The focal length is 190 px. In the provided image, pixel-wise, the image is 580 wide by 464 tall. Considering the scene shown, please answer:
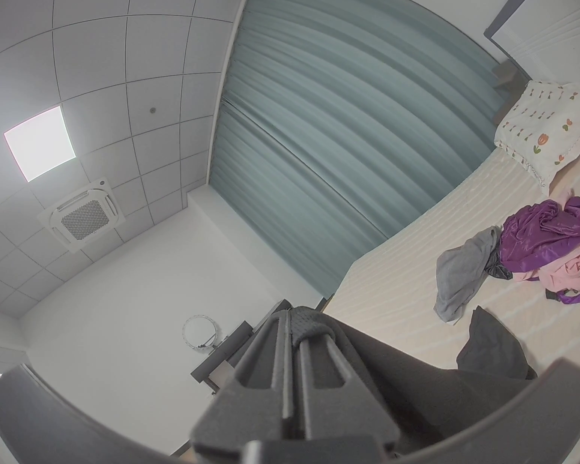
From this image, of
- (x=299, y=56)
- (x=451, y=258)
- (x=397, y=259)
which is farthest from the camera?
(x=299, y=56)

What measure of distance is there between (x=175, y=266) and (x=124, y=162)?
170.6 cm

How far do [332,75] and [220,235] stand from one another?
2.69 meters

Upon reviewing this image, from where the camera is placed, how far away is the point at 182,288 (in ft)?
8.76

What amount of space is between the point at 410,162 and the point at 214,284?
2969 millimetres

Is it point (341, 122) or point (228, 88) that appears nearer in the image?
point (341, 122)

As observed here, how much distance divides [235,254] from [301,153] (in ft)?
6.36

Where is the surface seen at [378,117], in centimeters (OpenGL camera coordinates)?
(70.2, 87.6, -128.2)

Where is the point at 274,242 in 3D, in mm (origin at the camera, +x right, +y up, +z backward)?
(-253, -175, -3085)

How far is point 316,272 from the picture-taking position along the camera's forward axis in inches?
112.13

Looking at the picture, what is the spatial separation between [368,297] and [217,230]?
260.6 centimetres

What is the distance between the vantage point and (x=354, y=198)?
5.964 ft

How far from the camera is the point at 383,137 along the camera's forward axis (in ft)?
4.43

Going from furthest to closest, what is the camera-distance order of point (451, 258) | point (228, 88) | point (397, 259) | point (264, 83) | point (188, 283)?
1. point (188, 283)
2. point (228, 88)
3. point (264, 83)
4. point (397, 259)
5. point (451, 258)

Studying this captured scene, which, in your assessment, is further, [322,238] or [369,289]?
[322,238]

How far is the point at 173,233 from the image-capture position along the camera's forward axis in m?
3.00

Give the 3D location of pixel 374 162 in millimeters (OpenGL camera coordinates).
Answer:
(721, 582, -1507)

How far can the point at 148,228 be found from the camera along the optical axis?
9.365 ft

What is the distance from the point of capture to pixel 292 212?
2441mm

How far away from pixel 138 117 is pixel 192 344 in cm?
289.4

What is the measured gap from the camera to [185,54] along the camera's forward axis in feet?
4.23

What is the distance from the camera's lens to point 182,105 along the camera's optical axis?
5.760 feet

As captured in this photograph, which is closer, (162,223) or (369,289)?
(369,289)
